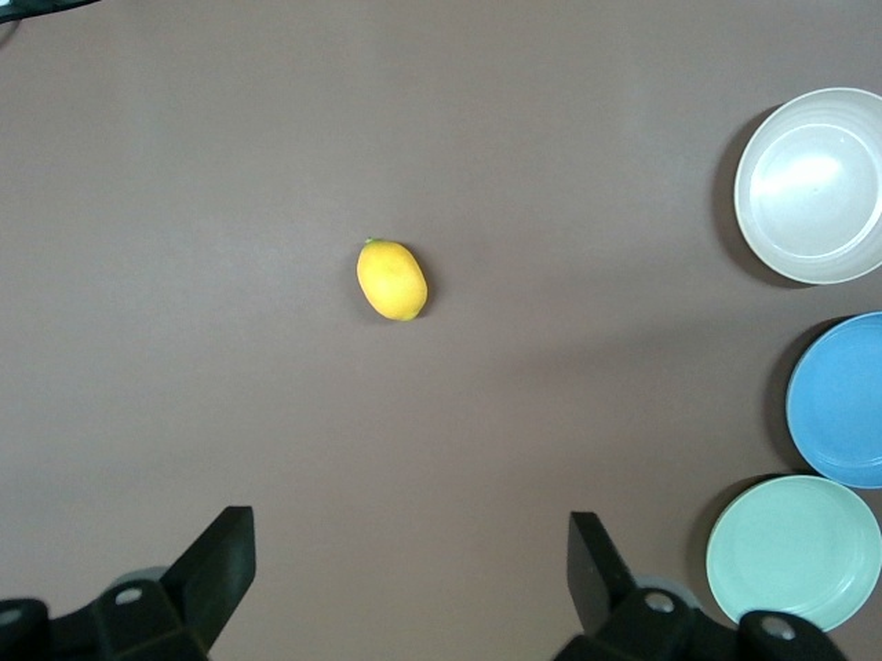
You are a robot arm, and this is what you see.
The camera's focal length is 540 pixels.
Operator: the lemon at x=390, y=276, width
(Unit: inches)
Robot: 2.4 in.
Operator: Report the longest visible dimension of the lemon at x=390, y=276. (Unit: inches)
Robot: 3.5 in.
Operator: What distance is the lemon at x=390, y=276 from the camera at? (Unit: inches)
Robot: 20.7 in.
Operator: Depth reading at the blue plate at x=834, y=393? (Unit: inches)
Robot: 23.1 in.
Operator: how far is the blue plate at x=834, y=393 from the lemon at x=390, y=276 in real life
(Unit: inches)
Robot: 19.8 in.
